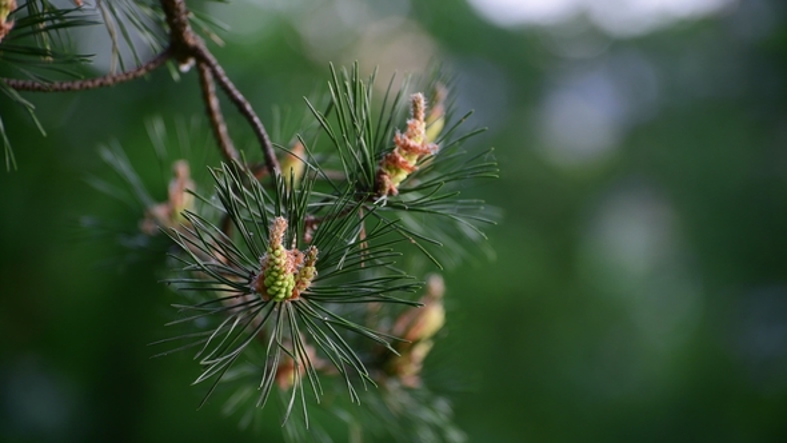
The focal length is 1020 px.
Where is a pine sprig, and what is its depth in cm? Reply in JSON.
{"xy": [276, 314], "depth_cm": 33.7}
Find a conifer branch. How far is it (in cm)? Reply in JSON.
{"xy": [216, 114], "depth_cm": 38.5}
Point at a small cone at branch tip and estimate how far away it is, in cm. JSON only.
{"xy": [406, 150], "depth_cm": 34.0}
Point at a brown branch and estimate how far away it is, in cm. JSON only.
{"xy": [244, 111], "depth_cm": 36.0}
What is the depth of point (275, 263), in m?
0.310
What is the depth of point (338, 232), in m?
0.326
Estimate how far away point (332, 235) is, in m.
0.325
